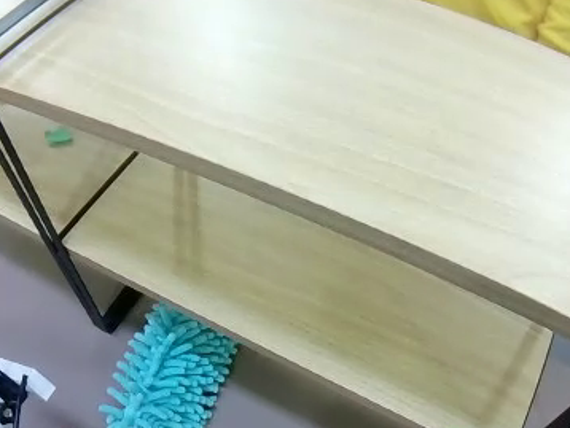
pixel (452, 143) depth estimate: 11.0in.
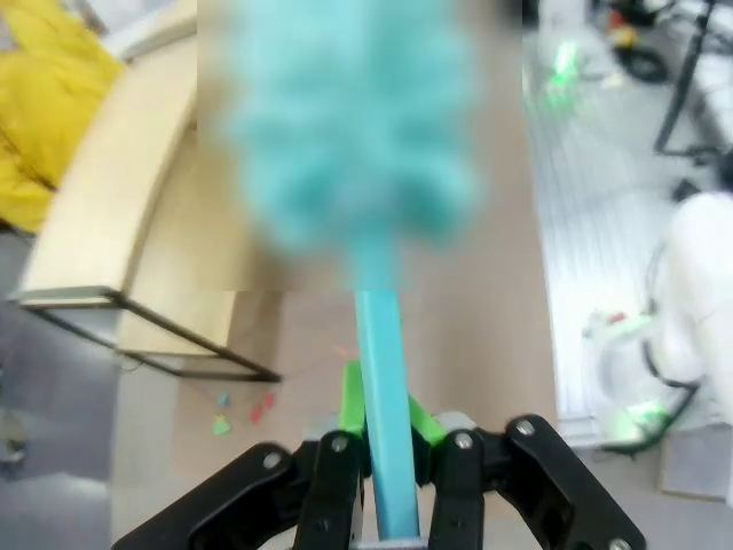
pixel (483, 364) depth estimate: 21.9in.
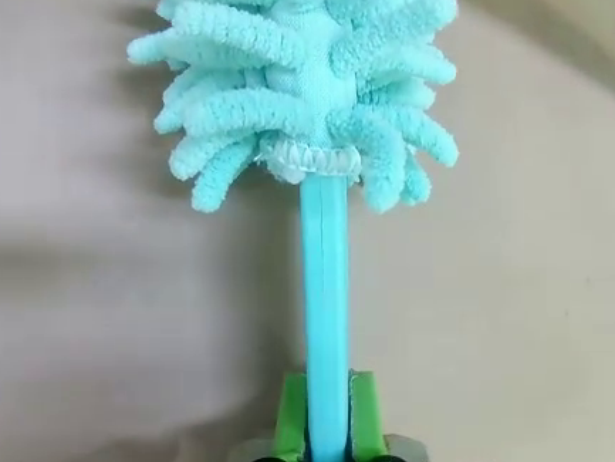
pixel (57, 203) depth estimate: 4.6in.
